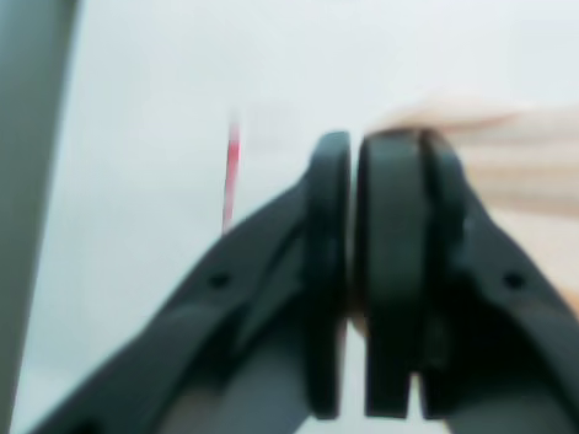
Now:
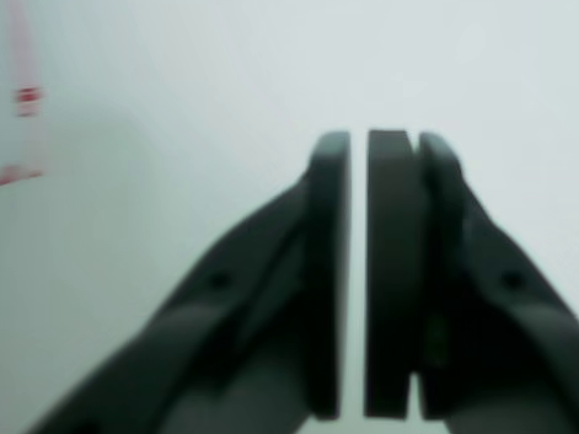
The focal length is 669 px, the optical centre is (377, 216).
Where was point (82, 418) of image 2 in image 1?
on the gripper
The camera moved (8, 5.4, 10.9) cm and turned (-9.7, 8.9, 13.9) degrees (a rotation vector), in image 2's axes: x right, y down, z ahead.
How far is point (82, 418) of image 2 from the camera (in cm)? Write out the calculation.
Match in image 1: it moves with the camera, so can't triangulate
Estimated depth ≈ 6.4 cm
